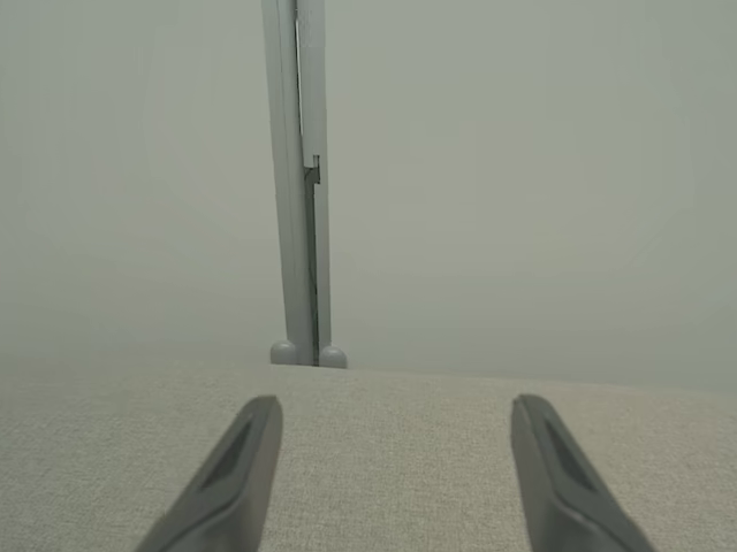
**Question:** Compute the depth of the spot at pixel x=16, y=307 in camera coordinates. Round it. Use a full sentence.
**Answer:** Seen from the camera, the spot at pixel x=16, y=307 lies at a depth of 35 inches.

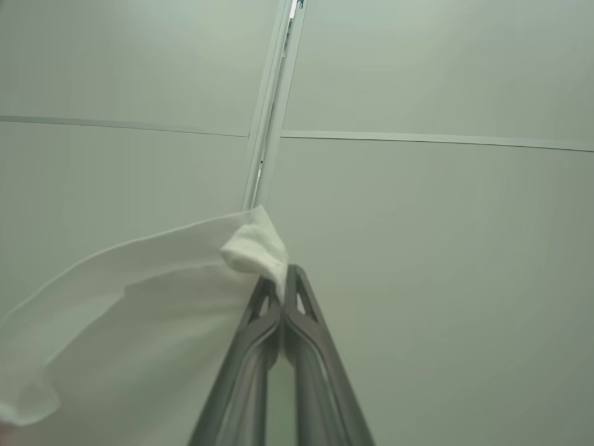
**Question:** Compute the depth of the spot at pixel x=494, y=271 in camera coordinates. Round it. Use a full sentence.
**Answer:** Seen from the camera, the spot at pixel x=494, y=271 lies at a depth of 22 inches.

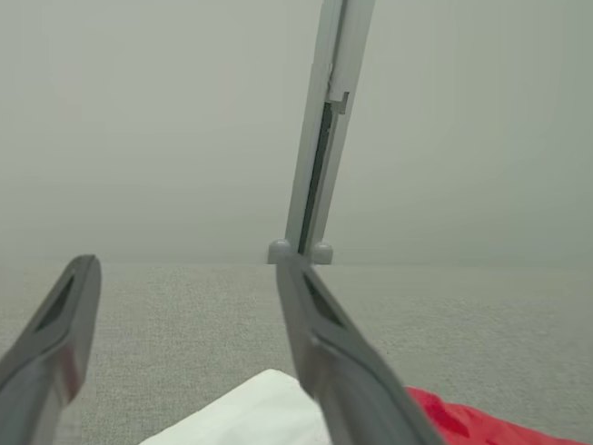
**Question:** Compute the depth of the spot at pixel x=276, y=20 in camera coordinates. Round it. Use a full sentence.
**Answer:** Seen from the camera, the spot at pixel x=276, y=20 lies at a depth of 26 inches.

